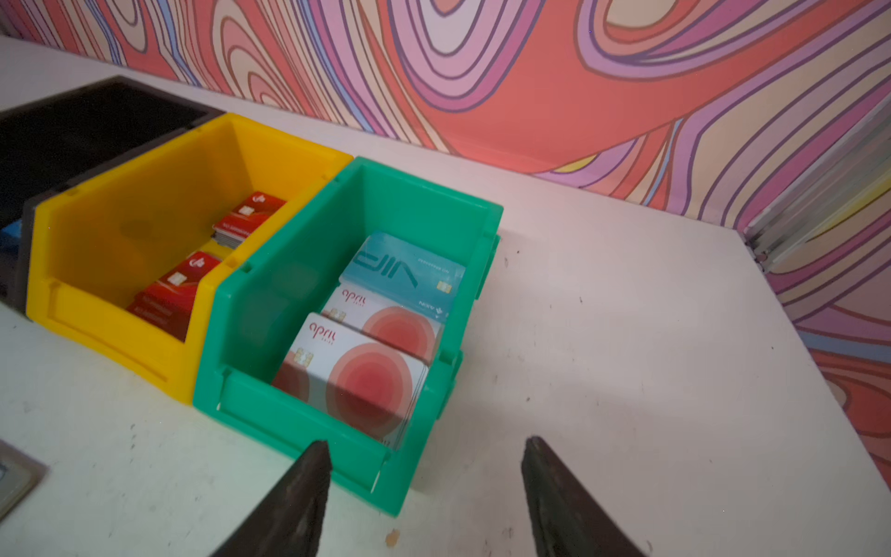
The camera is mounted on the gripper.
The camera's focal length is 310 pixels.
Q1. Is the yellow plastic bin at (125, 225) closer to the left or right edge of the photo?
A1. Left.

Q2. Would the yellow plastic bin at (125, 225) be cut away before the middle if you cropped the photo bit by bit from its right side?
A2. No.

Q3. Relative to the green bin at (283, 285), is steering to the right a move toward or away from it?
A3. Away from.

